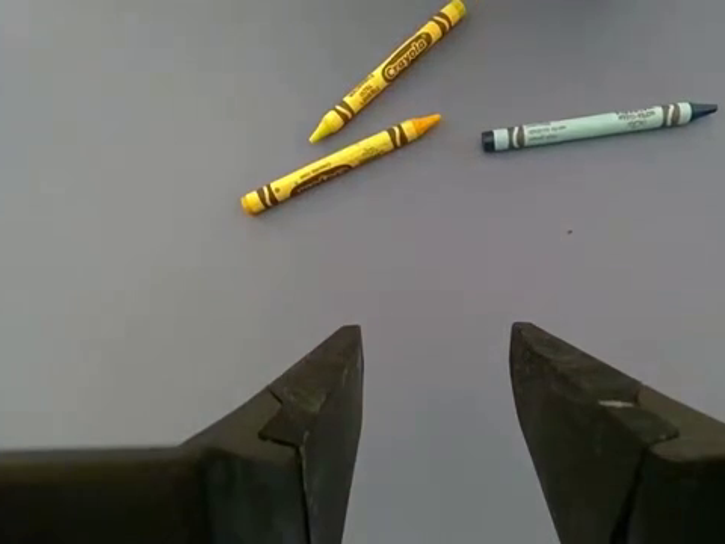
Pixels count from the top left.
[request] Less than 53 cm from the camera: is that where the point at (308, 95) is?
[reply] Yes.
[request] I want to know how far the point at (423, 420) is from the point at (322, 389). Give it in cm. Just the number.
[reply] 11.4
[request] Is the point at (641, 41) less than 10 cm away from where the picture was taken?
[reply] No.
